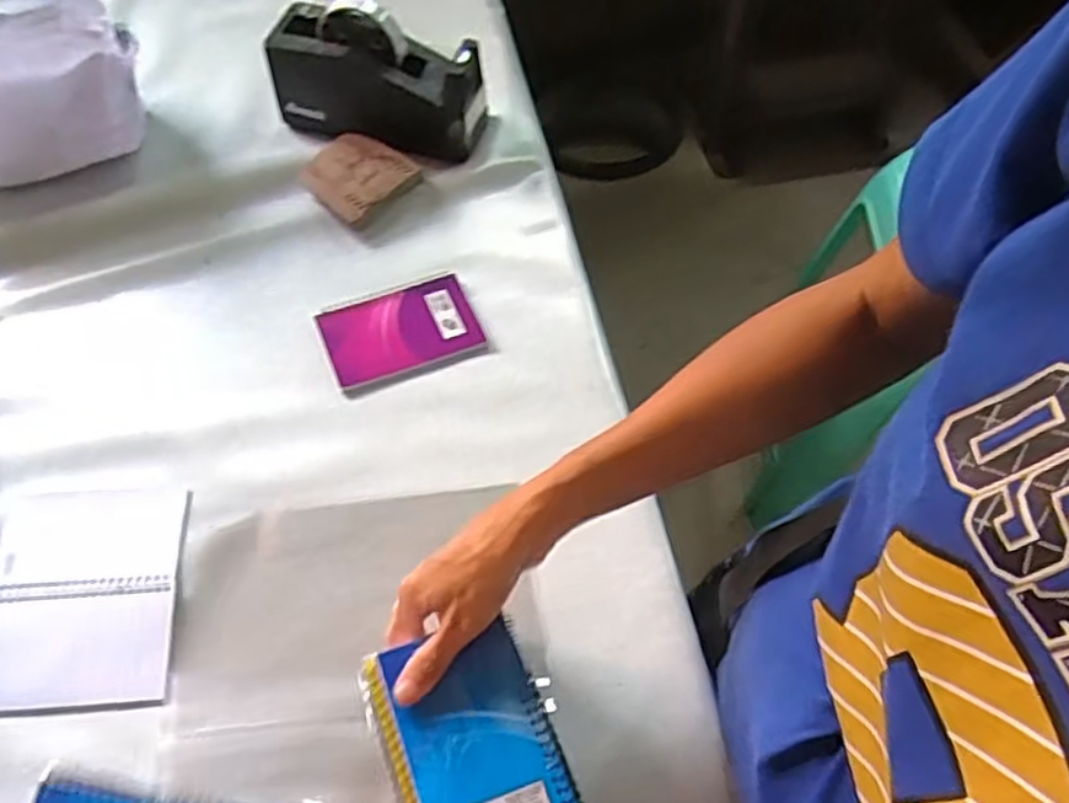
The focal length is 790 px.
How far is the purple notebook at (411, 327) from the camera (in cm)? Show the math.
Edge pixels: (326, 358), (473, 309)
Physical span ≈ 13.2 cm
Apparent span = sqrt((473 - 326)^2 + (358 - 309)^2) = 155 px
Distance from the camera = focal length * physical span / apparent span = 790 * 13.2 / 155 = 67.3 cm
